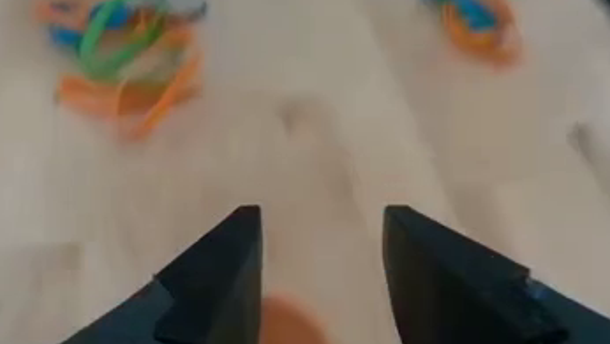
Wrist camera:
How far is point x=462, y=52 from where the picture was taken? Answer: 14.8 inches.
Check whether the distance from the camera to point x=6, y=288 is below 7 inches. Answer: nope
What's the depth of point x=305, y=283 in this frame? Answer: Depth: 10.6 inches.
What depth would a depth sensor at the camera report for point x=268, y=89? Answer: Maybe 13.2 inches.
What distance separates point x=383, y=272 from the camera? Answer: Maybe 11.0 inches.
